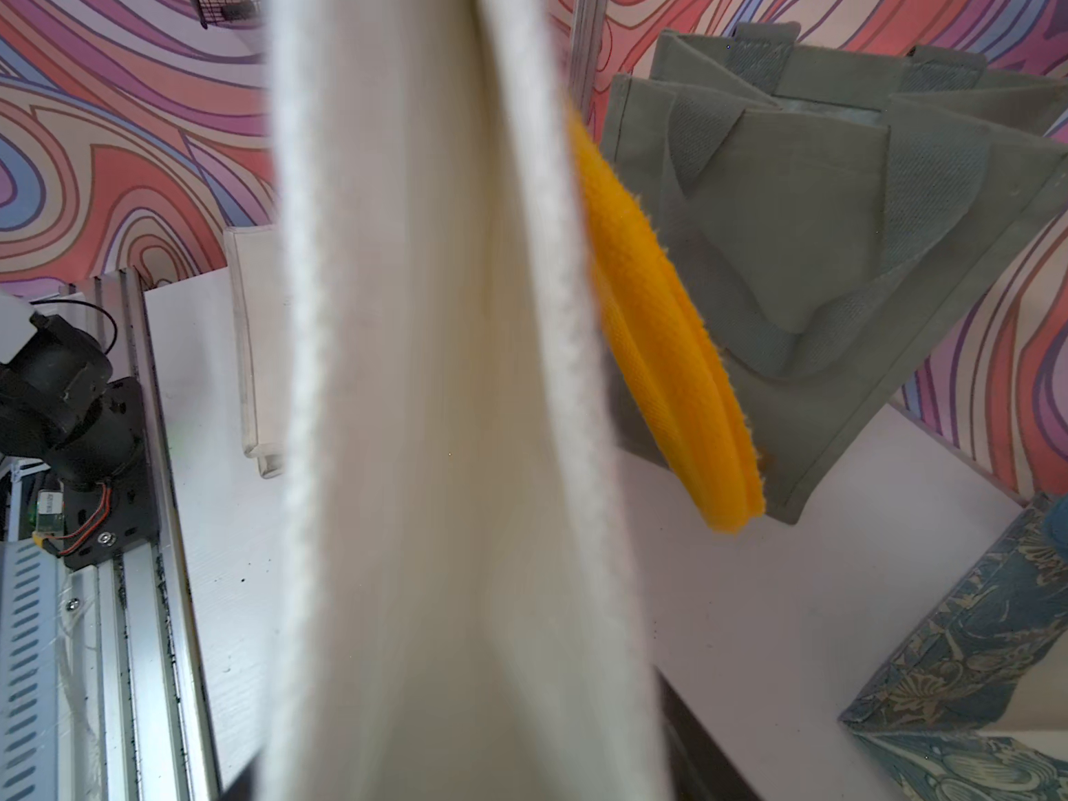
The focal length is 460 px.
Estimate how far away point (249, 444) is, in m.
0.432
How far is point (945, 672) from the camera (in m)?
0.335
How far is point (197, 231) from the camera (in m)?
0.650
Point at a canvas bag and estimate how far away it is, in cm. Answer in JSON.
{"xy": [846, 184], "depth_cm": 27.3}
